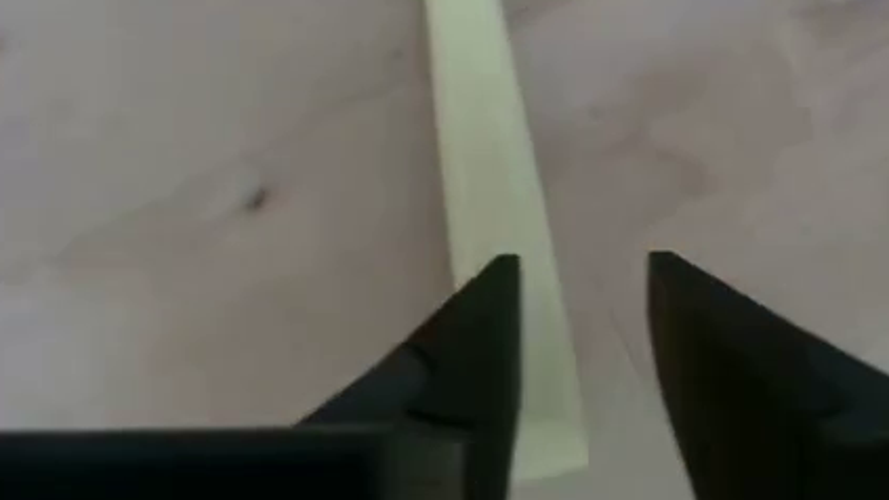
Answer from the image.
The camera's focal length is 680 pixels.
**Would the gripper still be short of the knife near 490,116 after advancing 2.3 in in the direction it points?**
Nope

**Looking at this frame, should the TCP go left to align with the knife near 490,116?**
Yep

